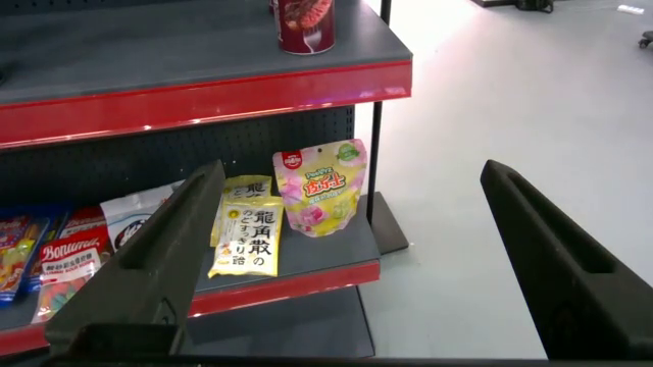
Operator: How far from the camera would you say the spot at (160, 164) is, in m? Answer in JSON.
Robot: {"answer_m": 0.771}
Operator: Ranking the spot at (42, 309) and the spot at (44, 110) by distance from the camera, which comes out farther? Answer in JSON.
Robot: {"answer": "spot at (42, 309)"}
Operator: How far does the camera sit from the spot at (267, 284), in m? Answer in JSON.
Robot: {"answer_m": 0.648}
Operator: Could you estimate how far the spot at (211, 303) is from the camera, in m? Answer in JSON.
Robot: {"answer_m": 0.642}
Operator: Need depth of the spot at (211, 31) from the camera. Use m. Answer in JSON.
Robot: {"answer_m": 0.440}
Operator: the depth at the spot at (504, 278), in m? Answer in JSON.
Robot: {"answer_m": 1.222}
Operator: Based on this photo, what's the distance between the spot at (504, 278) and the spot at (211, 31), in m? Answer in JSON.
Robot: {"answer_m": 1.239}
